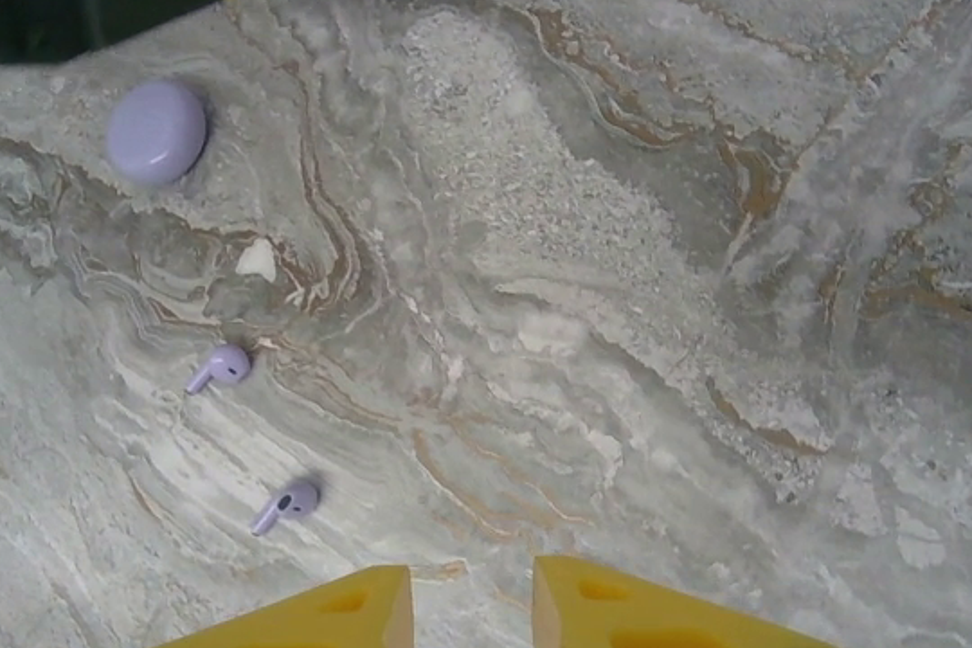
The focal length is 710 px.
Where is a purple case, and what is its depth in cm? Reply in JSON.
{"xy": [157, 134], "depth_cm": 31.1}
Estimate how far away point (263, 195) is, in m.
0.31
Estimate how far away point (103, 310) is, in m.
0.33
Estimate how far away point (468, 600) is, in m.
0.24
